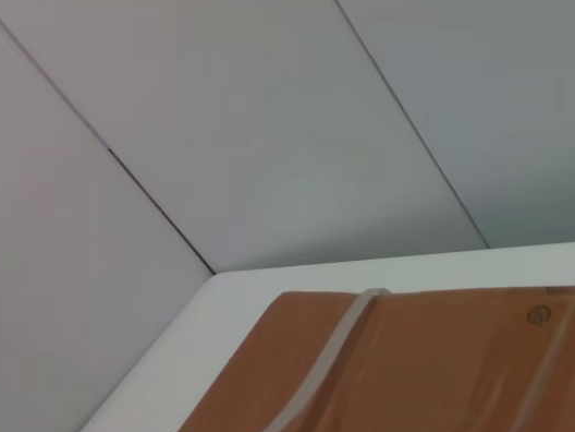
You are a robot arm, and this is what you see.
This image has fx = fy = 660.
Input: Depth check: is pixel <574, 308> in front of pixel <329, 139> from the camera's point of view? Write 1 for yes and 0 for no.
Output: 1
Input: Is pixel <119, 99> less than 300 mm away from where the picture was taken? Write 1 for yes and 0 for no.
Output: 0
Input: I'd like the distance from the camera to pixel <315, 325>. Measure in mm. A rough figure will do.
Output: 354 mm
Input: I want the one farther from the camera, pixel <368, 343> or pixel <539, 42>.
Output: Pixel <539, 42>
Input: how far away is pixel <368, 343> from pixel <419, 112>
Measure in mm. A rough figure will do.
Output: 362 mm
